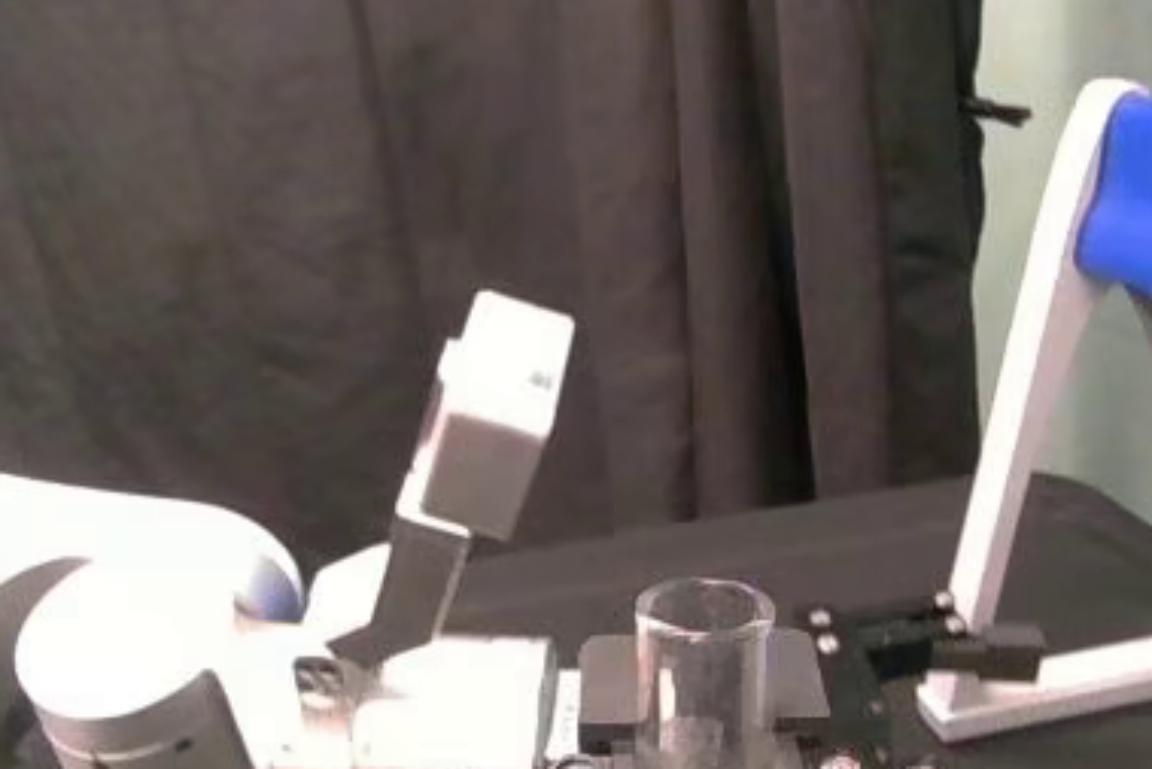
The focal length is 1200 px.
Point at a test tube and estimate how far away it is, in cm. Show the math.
Position in the image: (706, 746)
Edge pixels: (636, 746), (773, 746)
Span in the image = 773 - 636 = 137 px
Actual span ~ 1.7 cm
Distance from the camera = focal length * actual span / span in the image = 1200 * 1.7 / 137 = 14.9 cm
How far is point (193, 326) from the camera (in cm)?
117.1
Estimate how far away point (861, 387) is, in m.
0.873
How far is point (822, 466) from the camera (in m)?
0.906
